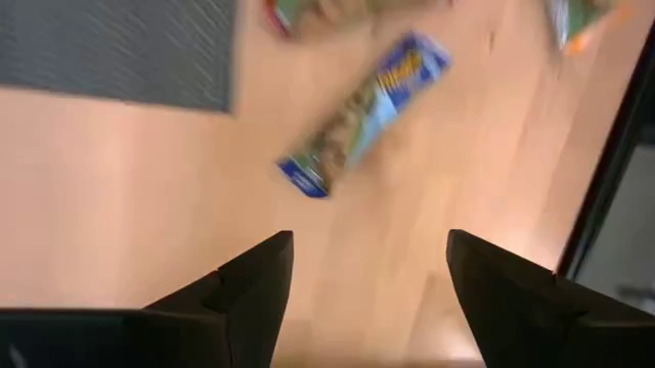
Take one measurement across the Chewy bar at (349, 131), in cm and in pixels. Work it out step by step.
Physical size ≈ 13.4 cm
Edges: (296, 186), (436, 45)
Size in pixels = √((436 - 296)² + (186 - 45)²) = 199 px
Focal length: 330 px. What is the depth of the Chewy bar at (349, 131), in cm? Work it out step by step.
Depth = focal length · physical size / size in pixels = 330 · 13.4 / 199 = 22.2 cm
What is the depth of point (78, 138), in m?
0.192
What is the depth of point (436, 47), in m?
0.230
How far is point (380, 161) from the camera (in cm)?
24.3
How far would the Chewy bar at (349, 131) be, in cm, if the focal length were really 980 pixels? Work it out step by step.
Depth = focal length · physical size / size in pixels = 980 · 13.4 / 199 = 66.0 cm
